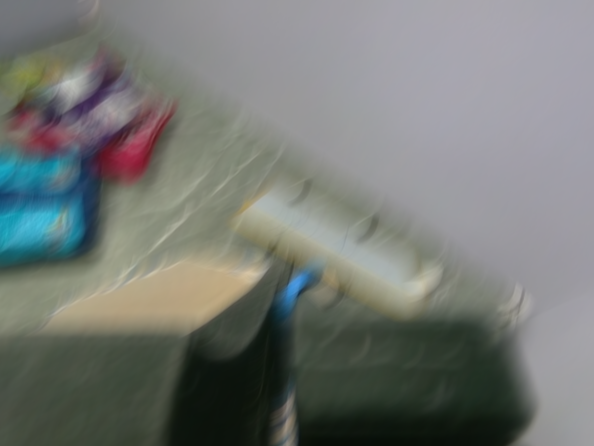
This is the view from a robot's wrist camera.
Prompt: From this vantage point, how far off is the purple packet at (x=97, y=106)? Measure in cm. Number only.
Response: 59.2

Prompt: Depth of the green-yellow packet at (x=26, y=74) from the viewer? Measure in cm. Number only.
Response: 58.7

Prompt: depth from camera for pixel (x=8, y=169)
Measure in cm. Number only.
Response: 52.0

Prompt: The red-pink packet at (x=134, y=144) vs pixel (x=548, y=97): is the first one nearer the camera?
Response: No.

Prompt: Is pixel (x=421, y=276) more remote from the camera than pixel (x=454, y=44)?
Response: Yes.

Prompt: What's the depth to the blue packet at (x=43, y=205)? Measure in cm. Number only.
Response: 51.6

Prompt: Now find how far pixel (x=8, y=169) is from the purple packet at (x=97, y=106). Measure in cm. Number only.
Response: 16.1

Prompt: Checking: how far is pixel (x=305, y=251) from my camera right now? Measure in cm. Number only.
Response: 49.9

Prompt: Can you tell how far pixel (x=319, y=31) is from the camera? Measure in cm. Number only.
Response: 60.7

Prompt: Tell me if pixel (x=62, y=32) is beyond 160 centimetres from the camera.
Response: No.

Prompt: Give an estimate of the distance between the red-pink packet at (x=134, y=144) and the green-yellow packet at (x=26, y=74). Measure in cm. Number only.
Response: 19.3

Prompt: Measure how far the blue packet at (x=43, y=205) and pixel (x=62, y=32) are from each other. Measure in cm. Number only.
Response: 53.7

